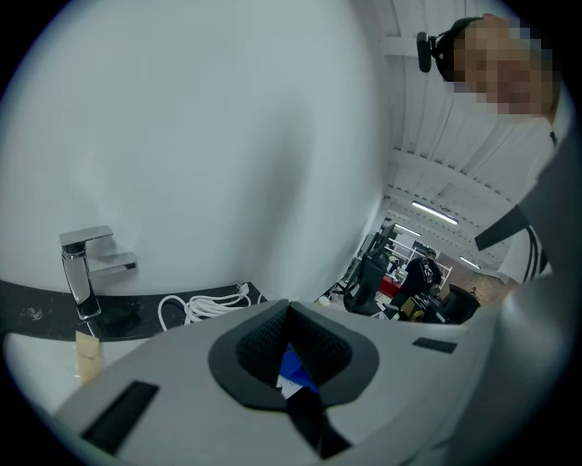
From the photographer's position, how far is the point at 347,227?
6.359 feet

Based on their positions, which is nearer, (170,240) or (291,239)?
(170,240)

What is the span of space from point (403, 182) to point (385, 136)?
233.3 cm

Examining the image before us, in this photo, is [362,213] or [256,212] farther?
[362,213]

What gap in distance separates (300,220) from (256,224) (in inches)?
13.50

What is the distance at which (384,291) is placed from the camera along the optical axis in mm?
3671

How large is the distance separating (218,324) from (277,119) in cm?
60.5

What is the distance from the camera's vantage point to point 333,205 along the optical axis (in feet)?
3.907

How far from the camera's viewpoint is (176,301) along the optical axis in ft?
1.270

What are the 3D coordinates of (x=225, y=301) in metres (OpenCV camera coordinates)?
(-0.262, 0.274, 0.498)

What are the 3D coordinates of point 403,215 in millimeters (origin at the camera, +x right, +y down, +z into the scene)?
(4416, -667, 4645)

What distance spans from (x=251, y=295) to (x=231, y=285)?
107 mm

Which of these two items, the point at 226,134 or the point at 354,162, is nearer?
the point at 226,134

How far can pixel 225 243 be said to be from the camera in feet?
1.721

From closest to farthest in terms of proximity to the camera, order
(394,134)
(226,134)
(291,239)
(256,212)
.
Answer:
(226,134) → (256,212) → (291,239) → (394,134)

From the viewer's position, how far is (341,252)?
2.389 metres

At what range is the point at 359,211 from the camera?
2108mm

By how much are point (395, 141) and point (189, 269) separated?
364.1cm

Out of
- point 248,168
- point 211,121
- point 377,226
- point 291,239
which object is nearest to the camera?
point 211,121

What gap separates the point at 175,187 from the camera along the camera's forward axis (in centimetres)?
31.4

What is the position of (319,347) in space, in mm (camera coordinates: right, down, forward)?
(17, 69, 70)

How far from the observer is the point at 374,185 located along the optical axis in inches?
89.47

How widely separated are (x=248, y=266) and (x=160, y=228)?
0.445 m
